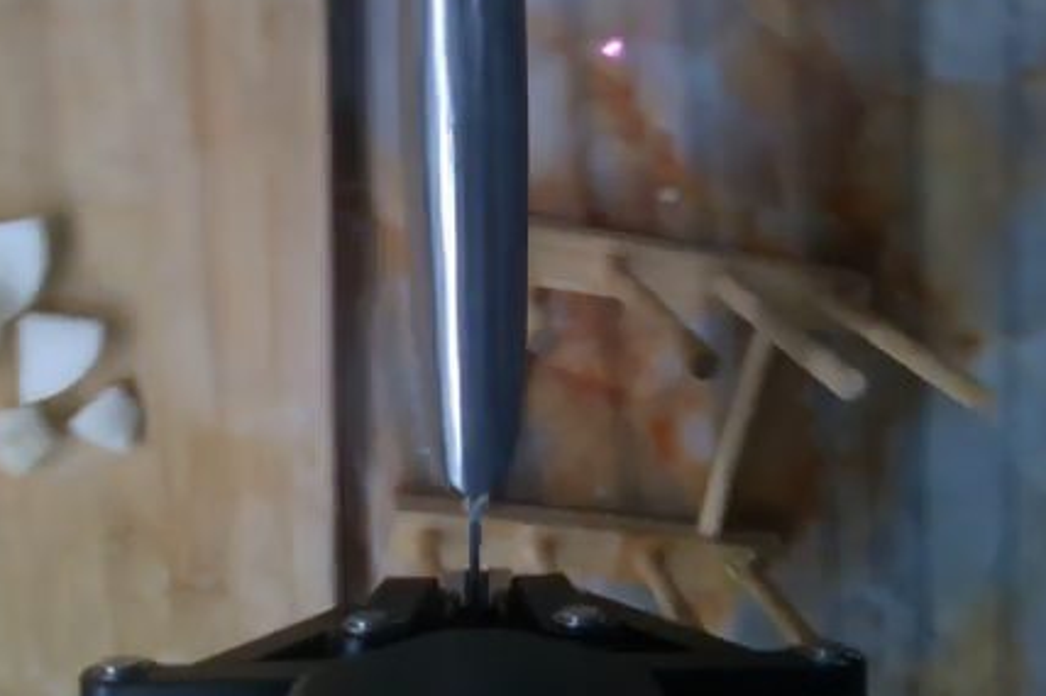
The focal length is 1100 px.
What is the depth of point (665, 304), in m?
0.395
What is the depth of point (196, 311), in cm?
35.4
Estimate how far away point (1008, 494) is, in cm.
46.6
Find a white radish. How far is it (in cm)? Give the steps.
Pixel: (57, 338)
Edge pixels: (61, 316), (61, 391)
Apparent size = 391 - 316 = 75 px
Actual size ≈ 2.4 cm
Distance = focal length × actual size / apparent size = 1100 × 2.4 / 75 = 35.2 cm
